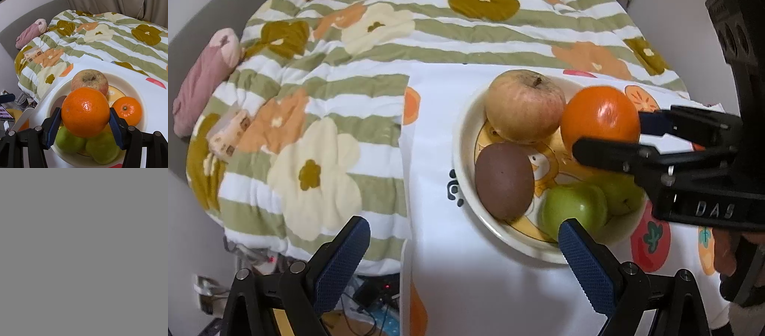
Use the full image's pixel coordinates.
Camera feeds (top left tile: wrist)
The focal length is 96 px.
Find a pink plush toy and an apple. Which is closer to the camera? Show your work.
Pink plush toy: pixel (30, 32), depth ≈ 73.9 cm
Apple: pixel (90, 81), depth ≈ 16.4 cm
Comparison: 16.4 < 73.9
Answer: apple
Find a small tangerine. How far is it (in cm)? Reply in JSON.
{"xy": [128, 111], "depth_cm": 13.4}
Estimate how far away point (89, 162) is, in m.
0.124
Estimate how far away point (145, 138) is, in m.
0.061
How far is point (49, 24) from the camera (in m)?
0.959
